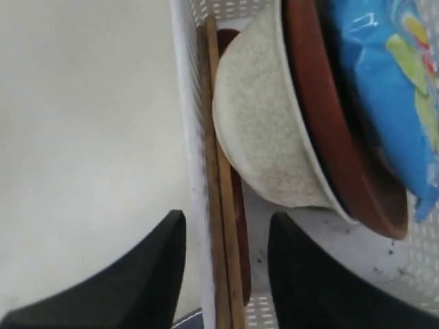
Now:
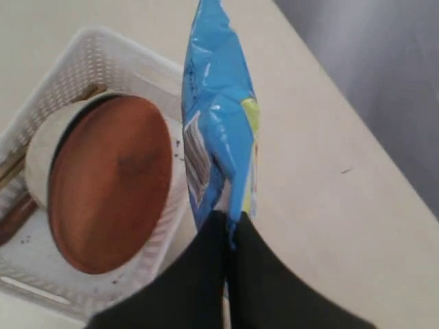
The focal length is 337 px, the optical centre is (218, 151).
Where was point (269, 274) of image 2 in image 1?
on the gripper
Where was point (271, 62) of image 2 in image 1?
out of view
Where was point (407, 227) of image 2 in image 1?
out of view
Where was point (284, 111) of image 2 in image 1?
out of view
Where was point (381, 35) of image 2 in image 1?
out of view
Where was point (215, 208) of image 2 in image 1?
moved
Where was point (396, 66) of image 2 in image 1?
out of view
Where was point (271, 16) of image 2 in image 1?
out of view
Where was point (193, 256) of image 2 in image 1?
on the gripper
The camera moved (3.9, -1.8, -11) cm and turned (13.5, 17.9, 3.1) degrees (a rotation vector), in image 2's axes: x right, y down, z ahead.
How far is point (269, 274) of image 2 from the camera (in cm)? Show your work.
In image 1: it moves with the camera, so can't triangulate
Estimated depth ≈ 7.6 cm
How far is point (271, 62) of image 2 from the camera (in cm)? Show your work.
In image 1: out of view, so can't triangulate
Estimated depth ≈ 45.4 cm
